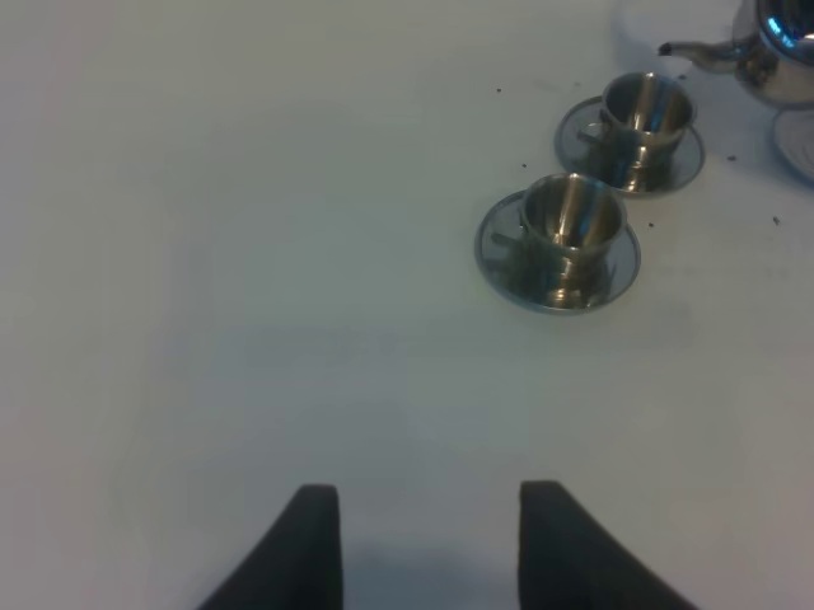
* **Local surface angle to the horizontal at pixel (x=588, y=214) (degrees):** 56
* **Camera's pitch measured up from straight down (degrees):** 34
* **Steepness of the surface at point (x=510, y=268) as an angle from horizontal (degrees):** 43
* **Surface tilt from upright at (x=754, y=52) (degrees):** 4
